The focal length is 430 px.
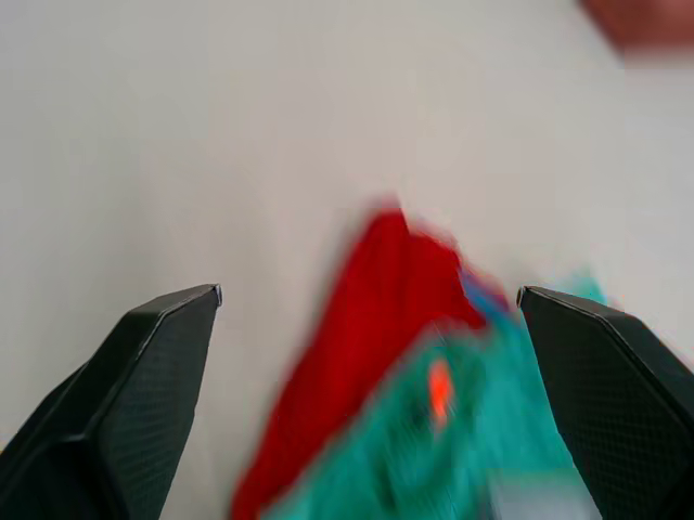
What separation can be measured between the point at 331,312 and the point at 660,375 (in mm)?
164

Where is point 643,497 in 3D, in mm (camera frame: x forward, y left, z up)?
(62, -43, -36)

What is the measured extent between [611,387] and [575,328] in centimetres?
1.3

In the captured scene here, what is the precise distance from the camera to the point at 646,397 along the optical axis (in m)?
0.06

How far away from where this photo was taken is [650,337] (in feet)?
0.22

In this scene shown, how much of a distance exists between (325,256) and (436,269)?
6.6cm

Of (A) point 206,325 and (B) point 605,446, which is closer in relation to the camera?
(B) point 605,446

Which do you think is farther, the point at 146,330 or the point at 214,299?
the point at 214,299

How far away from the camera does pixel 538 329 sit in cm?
9.6

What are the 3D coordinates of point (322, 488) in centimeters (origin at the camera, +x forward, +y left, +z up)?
(16.0, 1.0, -8.8)

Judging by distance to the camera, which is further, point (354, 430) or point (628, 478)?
point (354, 430)

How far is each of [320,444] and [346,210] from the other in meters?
0.14

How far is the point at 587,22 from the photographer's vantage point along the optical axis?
0.47 meters

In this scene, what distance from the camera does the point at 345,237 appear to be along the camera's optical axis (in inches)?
10.25

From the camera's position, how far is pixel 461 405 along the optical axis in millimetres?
177

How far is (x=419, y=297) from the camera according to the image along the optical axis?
213 millimetres

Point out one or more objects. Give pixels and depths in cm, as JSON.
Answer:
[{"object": "t-shirt", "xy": [364, 325], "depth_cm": 20.4}]

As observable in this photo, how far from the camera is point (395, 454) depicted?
165 millimetres
